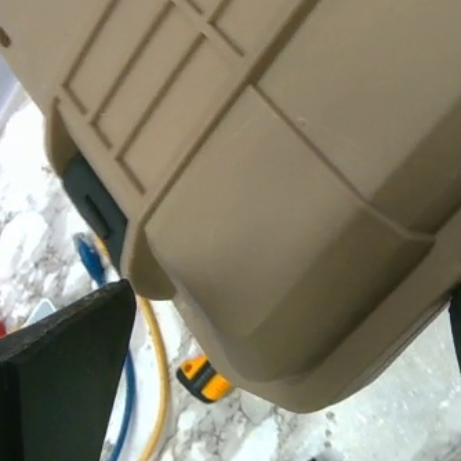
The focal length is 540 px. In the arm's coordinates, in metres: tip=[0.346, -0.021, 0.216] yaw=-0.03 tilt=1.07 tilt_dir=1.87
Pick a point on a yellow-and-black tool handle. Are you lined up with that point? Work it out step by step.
Yellow-and-black tool handle: pixel (198, 374)
Spot straight below the gripper: (289, 298)
Gap right in the image ≈ -0.192 m
Gap up in the image ≈ -0.058 m
Image right, in the arm's axes = (cos(yaw), sin(yaw)) = (cos(-0.03), sin(-0.03)) = (1.000, -0.030)
Image up, in the arm's axes = (-sin(yaw), cos(yaw)) = (0.030, 1.000)
Move = gap right × image right + gap up × image up = -0.192 × (1.000, -0.030) + (-0.058) × (0.030, 1.000) = (-0.194, -0.052) m
New position = tip + move = (0.346, -0.021) + (-0.194, -0.052) = (0.152, -0.073) m
Length of the move = √((-0.194)² + (-0.052)²) = 0.201 m
Lined up (within 0.02 m)? 0.201 ≥ 0.02, so no
